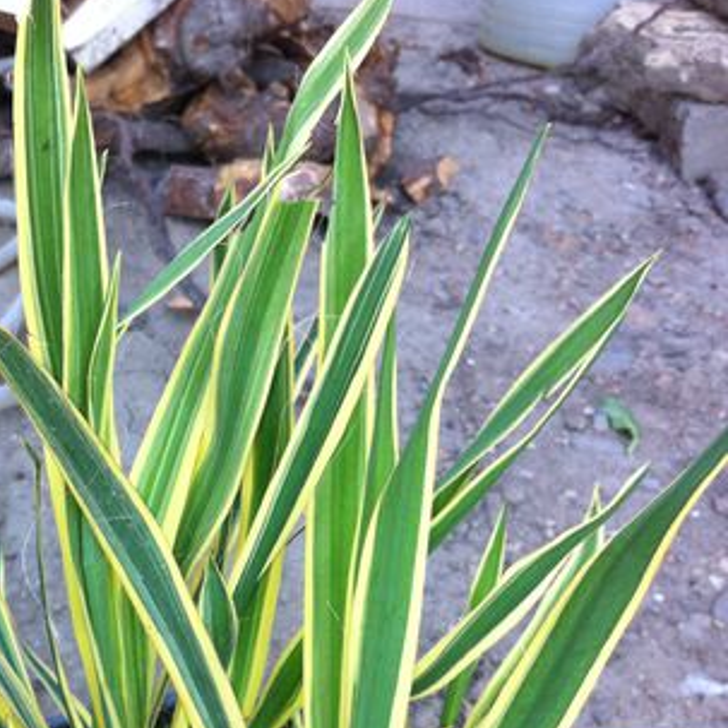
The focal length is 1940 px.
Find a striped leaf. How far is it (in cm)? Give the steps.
Position in the image: (323, 409)
Opposite edges: (241, 606), (404, 227)
Size in the image = √((404 − 241)² + (606 − 227)²) = 413 px
Physical size ≈ 17.7 cm
Distance from the camera = focal length × physical size / size in the image = 1940 × 17.7 / 413 = 83.1 cm
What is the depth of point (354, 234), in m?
0.867
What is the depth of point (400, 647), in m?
0.792
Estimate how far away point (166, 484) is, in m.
0.890
